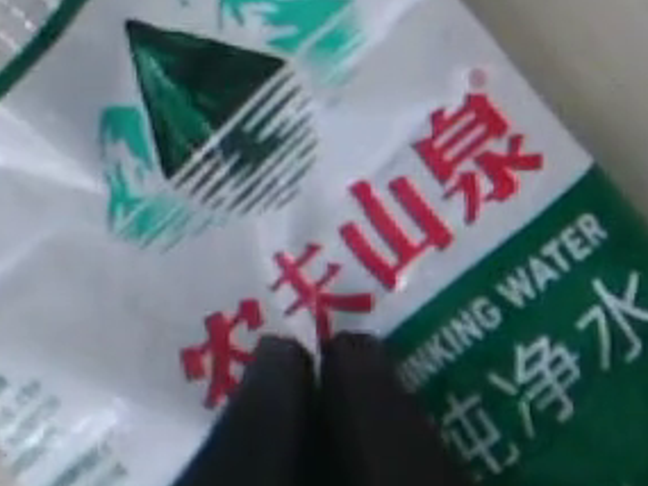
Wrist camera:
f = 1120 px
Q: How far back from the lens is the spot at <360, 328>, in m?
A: 0.120 metres.
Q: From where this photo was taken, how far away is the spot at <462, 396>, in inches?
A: About 4.6 inches from the camera.
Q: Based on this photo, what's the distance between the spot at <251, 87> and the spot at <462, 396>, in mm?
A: roughly 40 millimetres
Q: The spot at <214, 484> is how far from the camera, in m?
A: Close to 0.088 metres.
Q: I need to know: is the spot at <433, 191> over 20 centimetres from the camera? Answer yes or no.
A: No
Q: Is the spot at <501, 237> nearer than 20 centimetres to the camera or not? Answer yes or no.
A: Yes
